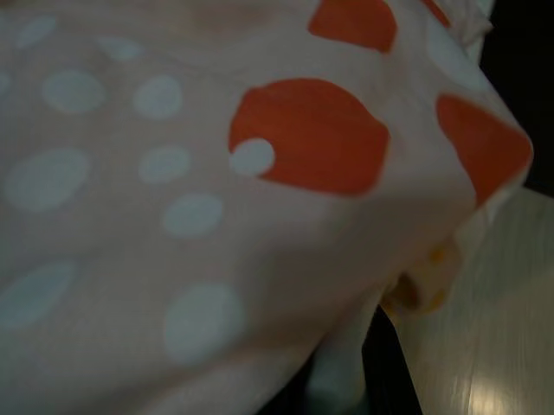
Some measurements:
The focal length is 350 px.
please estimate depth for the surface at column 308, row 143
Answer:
8.0 centimetres
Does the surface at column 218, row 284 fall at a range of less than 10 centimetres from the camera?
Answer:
yep
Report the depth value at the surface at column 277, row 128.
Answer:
8.2 centimetres
